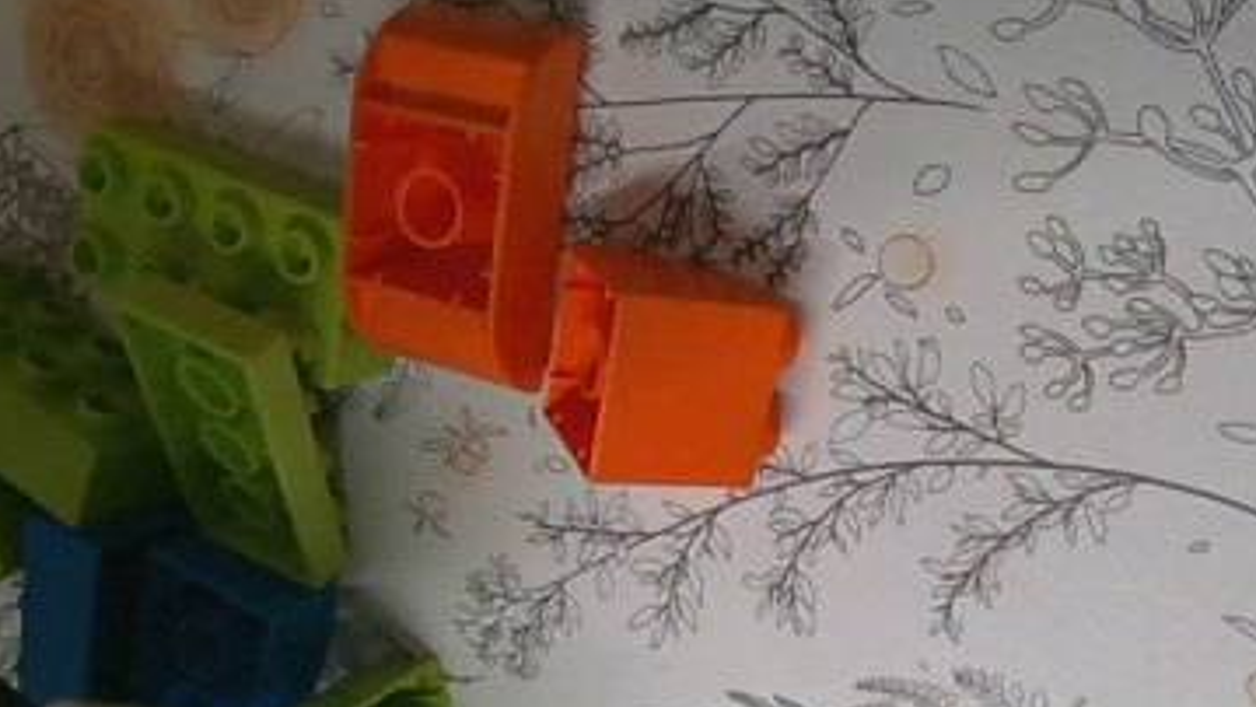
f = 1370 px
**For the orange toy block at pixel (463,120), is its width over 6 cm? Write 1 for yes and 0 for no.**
0

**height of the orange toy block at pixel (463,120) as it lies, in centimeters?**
2.4

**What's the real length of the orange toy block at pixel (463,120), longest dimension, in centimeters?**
5.8

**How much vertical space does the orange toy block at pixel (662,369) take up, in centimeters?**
3.2

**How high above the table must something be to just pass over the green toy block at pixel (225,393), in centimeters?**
4.1

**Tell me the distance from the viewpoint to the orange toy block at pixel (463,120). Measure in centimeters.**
21.8

